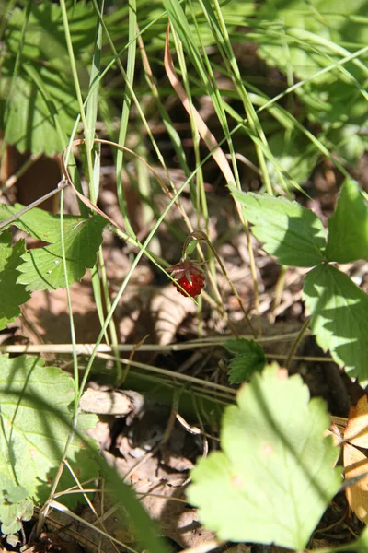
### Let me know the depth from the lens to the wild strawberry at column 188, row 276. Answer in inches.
11 inches

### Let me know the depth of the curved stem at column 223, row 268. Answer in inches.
11 inches

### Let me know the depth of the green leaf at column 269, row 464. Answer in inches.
9 inches

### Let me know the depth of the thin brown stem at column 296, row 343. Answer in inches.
11 inches

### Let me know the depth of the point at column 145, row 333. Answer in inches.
14 inches

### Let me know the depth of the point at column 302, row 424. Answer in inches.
10 inches

